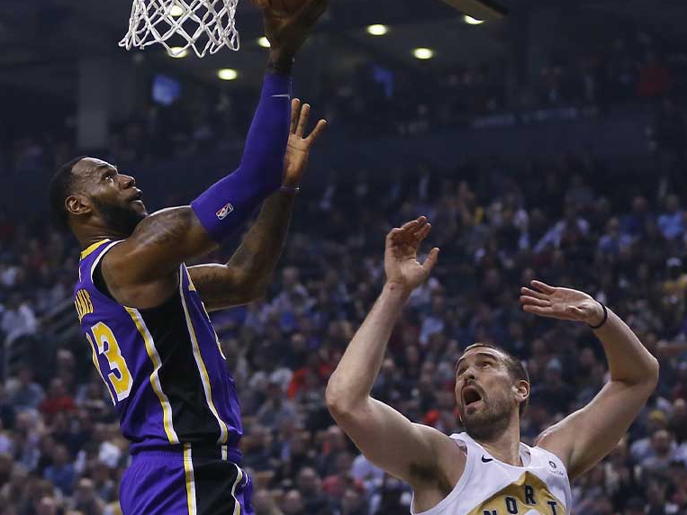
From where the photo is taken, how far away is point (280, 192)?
4.57 m

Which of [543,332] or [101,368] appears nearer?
[101,368]

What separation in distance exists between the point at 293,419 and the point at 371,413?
10103 mm

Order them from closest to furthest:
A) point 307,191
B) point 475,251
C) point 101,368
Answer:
point 101,368 < point 475,251 < point 307,191

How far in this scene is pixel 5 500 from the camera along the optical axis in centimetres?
1342

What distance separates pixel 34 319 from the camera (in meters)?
18.7

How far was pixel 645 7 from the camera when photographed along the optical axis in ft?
71.2

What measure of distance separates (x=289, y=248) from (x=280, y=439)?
5.69 meters

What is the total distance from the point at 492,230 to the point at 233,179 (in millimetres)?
13476

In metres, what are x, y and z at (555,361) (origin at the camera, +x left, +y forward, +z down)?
(-1.91, 13.33, 0.93)

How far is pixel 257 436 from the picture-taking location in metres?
13.7

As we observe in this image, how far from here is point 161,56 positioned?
2384cm

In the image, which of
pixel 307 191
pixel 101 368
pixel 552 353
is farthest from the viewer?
pixel 307 191

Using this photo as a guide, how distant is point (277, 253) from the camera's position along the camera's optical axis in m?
4.66

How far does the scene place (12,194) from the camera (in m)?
22.6

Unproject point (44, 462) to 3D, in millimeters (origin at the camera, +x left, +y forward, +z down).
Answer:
(2921, 14468, 2001)

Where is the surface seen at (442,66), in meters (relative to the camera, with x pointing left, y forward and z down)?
(-1.65, 24.65, -3.18)

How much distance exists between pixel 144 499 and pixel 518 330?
34.1 feet

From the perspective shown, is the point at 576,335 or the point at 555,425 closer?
the point at 555,425

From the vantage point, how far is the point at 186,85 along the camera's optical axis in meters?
25.3

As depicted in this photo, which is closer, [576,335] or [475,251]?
[576,335]

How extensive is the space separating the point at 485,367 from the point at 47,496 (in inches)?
383

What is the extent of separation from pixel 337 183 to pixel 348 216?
88cm
